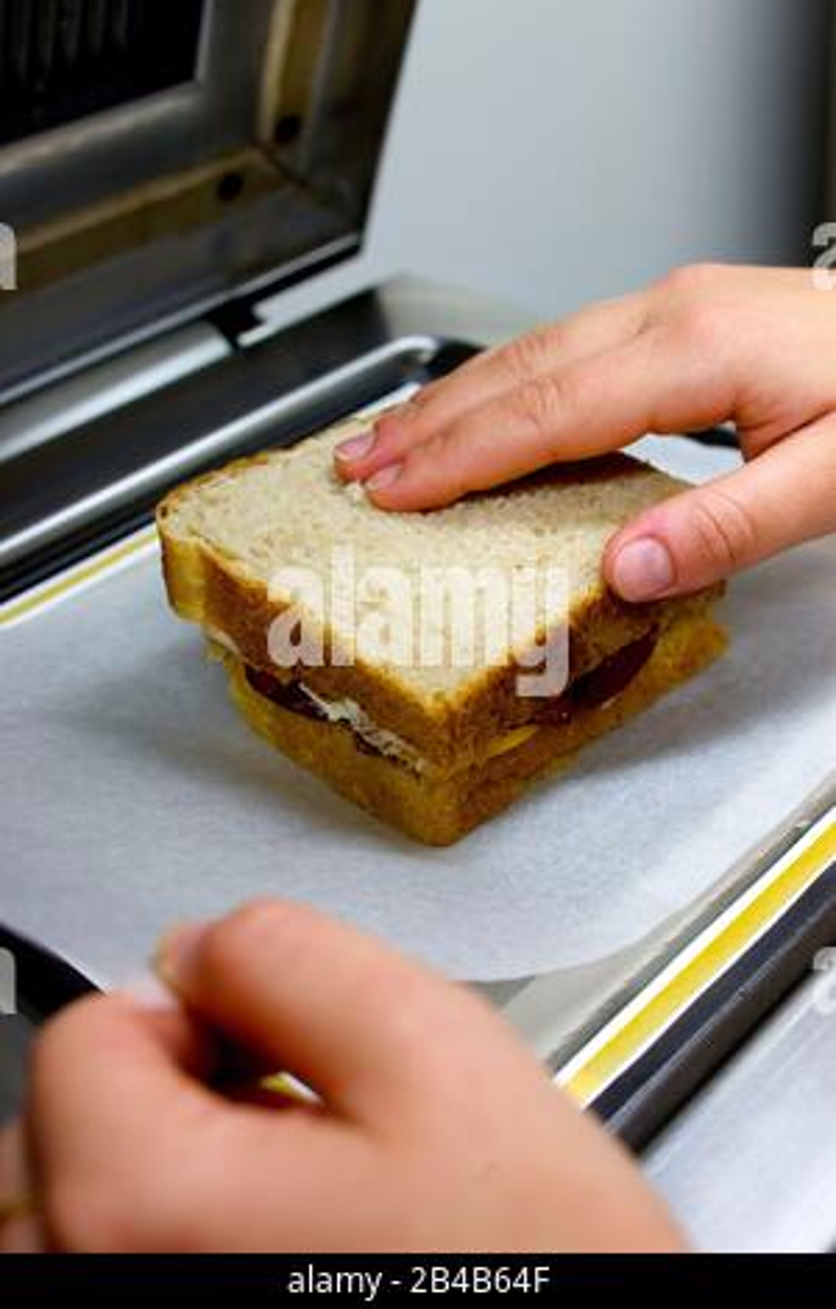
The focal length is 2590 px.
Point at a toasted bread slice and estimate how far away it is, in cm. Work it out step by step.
Location: (466, 533)
Edge pixels: (165, 561), (711, 600)
Apparent span = √((711 − 165)² + (600 − 561)²) = 547 px
Actual span ≈ 12.7 cm
Distance = focal length × actual span ÷ apparent span = 2590 × 12.7 ÷ 547 = 60.1 cm
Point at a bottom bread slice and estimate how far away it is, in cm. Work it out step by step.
Location: (480, 781)
Edge pixels: (291, 758), (725, 647)
Apparent span = √((725 − 291)² + (758 − 647)²) = 448 px
Actual span ≈ 10.0 cm
Distance = focal length × actual span ÷ apparent span = 2590 × 10.0 ÷ 448 = 57.8 cm
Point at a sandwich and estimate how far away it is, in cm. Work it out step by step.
Location: (413, 639)
Edge pixels: (168, 583), (703, 667)
Apparent span = √((703 − 168)² + (667 − 583)²) = 542 px
Actual span ≈ 12.2 cm
Distance = focal length × actual span ÷ apparent span = 2590 × 12.2 ÷ 542 = 58.3 cm
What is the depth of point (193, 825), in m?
0.56
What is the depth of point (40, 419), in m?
0.69
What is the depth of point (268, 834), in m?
0.56
